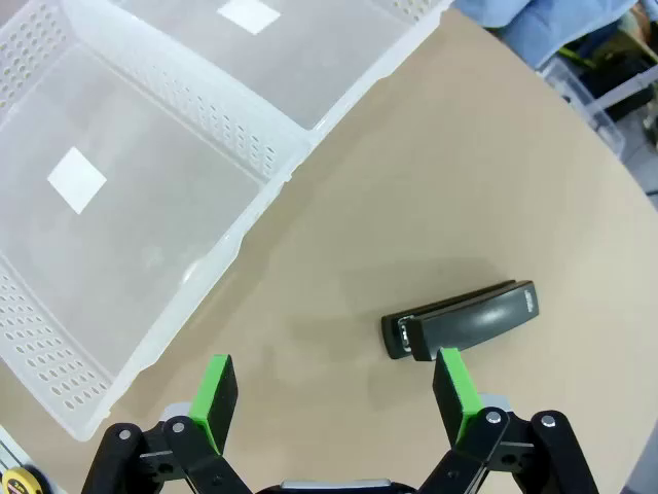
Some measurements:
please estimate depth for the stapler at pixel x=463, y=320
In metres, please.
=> about 0.225 m
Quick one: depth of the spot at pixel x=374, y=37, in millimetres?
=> about 299 mm
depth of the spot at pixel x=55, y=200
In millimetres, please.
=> about 238 mm
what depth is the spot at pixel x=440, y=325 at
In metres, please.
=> about 0.220 m
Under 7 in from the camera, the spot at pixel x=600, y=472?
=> nope
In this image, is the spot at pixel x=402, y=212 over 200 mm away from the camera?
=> yep
